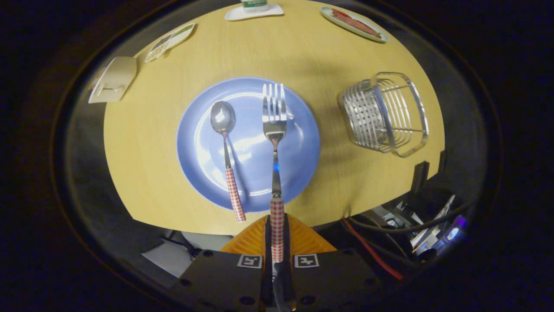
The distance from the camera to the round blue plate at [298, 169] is 191 millimeters.
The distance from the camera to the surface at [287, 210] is 218 millimeters.
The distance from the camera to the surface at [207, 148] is 188 millimeters.
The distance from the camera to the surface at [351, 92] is 137 millimeters.
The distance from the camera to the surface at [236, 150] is 190 millimeters.
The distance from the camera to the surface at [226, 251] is 73 millimeters.
